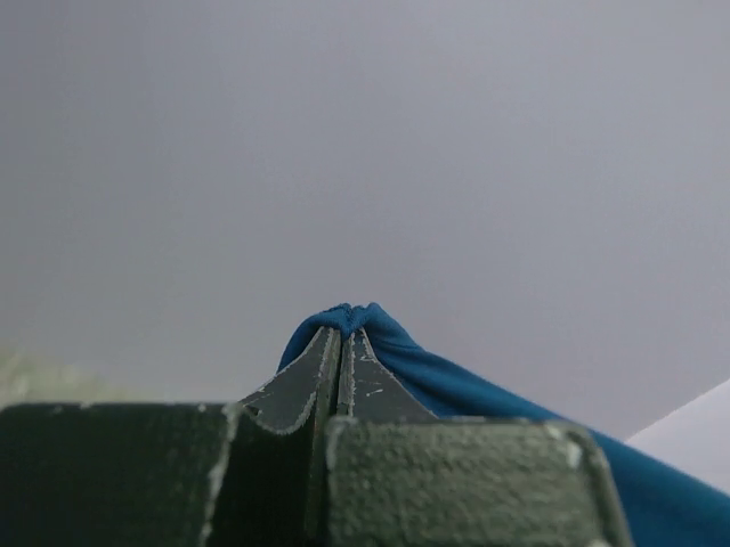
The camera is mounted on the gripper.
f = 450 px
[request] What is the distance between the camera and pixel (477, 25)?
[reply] 42.1 cm
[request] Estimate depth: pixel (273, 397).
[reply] 8.3 cm
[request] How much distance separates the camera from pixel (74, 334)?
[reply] 58.7 cm
